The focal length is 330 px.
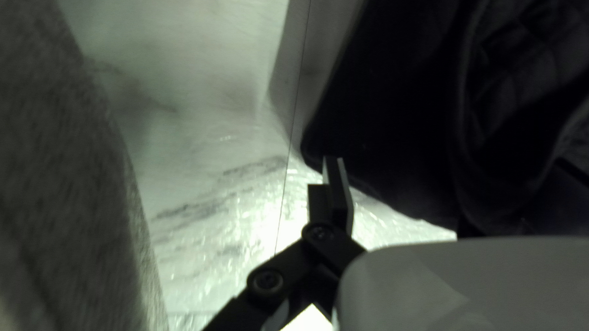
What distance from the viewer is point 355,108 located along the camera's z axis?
0.200 metres

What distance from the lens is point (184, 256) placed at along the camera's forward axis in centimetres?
18.1

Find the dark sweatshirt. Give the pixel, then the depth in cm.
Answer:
[398, 117], 19.7 cm

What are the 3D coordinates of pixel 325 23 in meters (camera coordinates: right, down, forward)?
(0.019, -0.094, 0.208)

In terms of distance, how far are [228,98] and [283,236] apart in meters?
0.088

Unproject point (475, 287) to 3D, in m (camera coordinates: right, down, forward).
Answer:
(0.037, 0.023, 0.067)

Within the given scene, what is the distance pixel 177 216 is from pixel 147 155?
0.036m

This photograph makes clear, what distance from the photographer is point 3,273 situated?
0.208 feet

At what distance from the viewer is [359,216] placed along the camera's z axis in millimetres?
222

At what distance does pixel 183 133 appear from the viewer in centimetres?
17.9

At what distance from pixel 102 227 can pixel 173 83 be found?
10.5cm

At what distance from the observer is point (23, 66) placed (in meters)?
0.085

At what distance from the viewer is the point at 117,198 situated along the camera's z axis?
0.337 feet

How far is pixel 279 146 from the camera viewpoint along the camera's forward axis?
0.654ft

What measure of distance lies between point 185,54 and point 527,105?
19.6 cm

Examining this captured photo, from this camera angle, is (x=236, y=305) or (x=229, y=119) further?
(x=229, y=119)

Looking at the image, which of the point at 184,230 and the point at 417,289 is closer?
the point at 417,289

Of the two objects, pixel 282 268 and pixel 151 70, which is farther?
pixel 151 70
